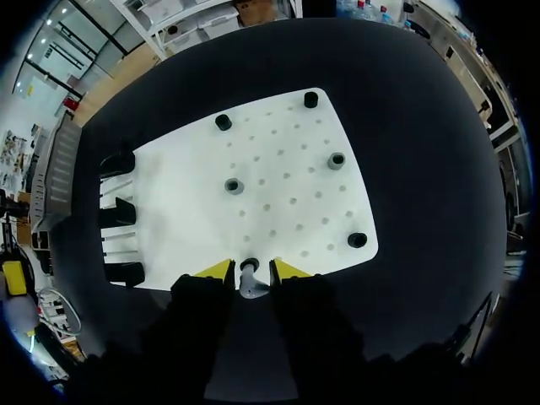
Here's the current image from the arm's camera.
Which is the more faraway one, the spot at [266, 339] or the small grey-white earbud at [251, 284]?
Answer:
Of the spot at [266, 339] and the small grey-white earbud at [251, 284], the one sitting further away is the spot at [266, 339].
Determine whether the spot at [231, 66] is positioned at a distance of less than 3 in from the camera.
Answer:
no
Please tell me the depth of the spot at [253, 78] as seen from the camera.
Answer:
Looking through the camera, the spot at [253, 78] is about 6 in away.
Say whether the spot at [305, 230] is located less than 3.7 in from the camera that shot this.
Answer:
no
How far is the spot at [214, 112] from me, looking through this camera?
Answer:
The camera is separated from the spot at [214, 112] by 6 in.
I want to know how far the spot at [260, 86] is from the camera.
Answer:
Looking through the camera, the spot at [260, 86] is about 6 in away.
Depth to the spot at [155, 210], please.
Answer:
Seen from the camera, the spot at [155, 210] lies at a depth of 6 in.
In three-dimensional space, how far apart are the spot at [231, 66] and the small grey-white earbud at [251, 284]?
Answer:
In the real scene, the spot at [231, 66] and the small grey-white earbud at [251, 284] are separated by 9 in, point to point.
